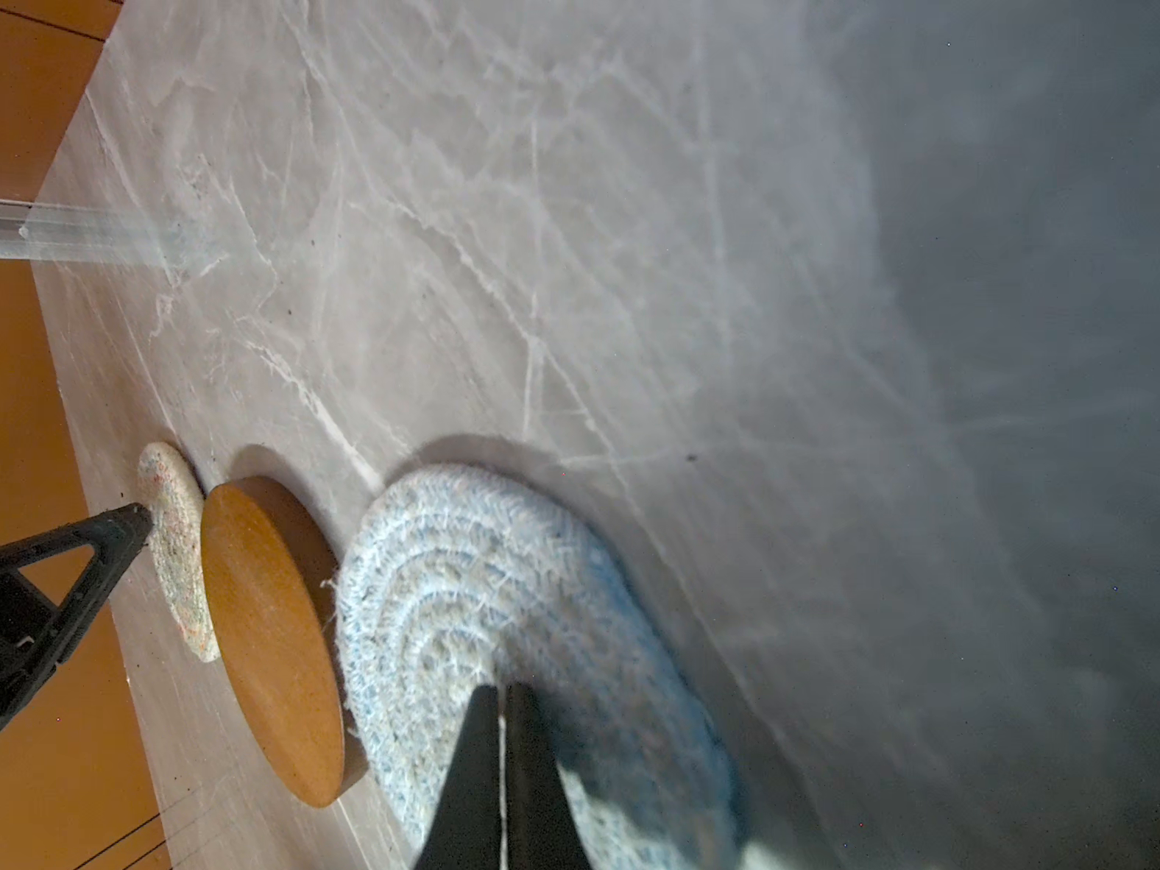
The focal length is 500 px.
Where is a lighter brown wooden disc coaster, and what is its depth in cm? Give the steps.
Location: (269, 559)
Endpoints: (256, 477), (303, 801)
Apparent size = √((303 - 256)² + (801 - 477)²) = 327 px
Physical size ≈ 10.8 cm
Distance from the camera = focal length × physical size / apparent size = 500 × 10.8 / 327 = 16.5 cm
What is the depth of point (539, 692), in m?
0.091
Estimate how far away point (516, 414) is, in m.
0.093
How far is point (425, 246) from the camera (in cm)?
10.1
